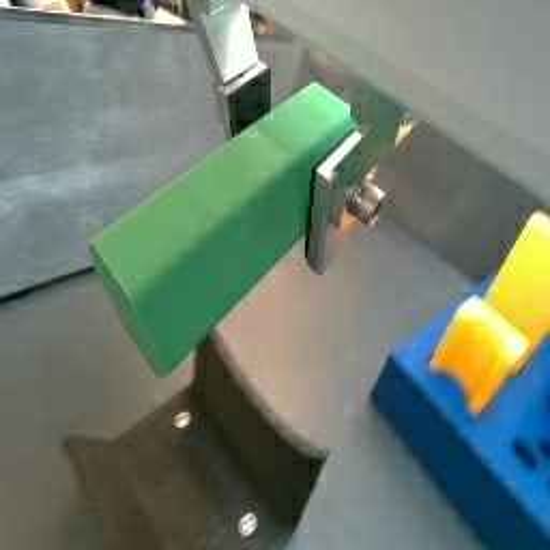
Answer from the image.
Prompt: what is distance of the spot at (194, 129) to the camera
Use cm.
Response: Close to 44.8 centimetres.

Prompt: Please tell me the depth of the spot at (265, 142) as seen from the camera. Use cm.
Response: It's about 12.4 centimetres away.

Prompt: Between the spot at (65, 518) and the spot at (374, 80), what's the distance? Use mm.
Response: I get 254 millimetres.

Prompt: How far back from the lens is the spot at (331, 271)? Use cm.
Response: 44.9 centimetres, roughly.

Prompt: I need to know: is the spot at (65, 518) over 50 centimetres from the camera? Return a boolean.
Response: false

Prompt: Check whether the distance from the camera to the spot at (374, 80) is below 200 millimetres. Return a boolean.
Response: true

